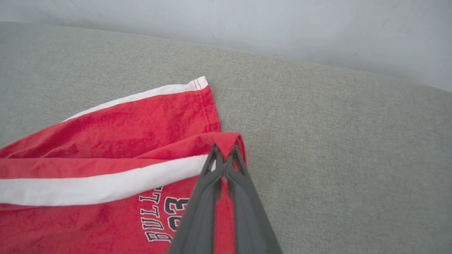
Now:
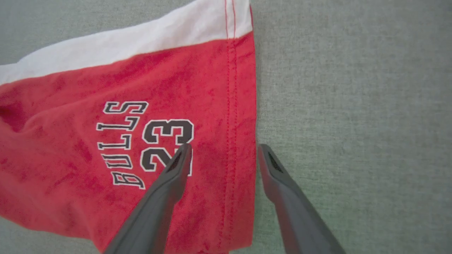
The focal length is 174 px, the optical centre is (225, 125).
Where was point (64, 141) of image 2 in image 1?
out of view
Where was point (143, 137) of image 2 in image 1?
moved
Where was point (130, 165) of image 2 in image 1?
moved
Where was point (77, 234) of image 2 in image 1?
out of view
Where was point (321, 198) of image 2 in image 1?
out of view
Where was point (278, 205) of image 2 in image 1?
on the gripper
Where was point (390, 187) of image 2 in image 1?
out of view
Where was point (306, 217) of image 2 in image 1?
on the gripper
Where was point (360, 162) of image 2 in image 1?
out of view
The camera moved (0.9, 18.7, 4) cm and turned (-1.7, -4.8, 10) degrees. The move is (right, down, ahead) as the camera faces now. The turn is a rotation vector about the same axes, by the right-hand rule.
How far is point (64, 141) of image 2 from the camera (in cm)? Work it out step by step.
Match in image 1: out of view, so can't triangulate
Depth ≈ 12.8 cm
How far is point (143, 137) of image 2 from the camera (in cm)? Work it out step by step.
Match in image 1: it moved, so can't triangulate
Depth ≈ 11.6 cm
